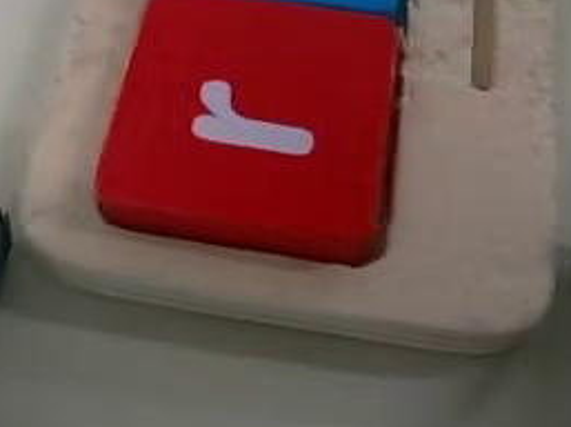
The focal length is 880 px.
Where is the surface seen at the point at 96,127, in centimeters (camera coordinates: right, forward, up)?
(-2.1, 9.7, 1.0)

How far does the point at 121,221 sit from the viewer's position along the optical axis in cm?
9.1

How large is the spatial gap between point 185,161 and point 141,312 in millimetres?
20

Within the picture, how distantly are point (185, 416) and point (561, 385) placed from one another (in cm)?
4.2

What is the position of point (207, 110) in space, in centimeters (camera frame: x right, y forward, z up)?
(-0.8, 9.4, 1.1)

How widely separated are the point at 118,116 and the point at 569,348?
0.186ft

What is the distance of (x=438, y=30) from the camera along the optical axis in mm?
106

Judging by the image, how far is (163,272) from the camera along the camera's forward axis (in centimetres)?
9.1

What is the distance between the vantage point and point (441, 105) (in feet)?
0.331

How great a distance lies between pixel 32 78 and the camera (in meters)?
0.112

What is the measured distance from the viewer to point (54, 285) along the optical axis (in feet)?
0.329

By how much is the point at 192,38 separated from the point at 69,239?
0.026m

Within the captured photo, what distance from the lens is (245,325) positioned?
9.9 centimetres

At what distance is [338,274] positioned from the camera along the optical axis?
91mm

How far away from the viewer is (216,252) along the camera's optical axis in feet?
0.298

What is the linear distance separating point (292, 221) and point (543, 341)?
3.4 centimetres

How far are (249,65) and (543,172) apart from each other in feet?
0.113

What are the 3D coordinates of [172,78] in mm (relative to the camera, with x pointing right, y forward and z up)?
(-12, 94, 15)
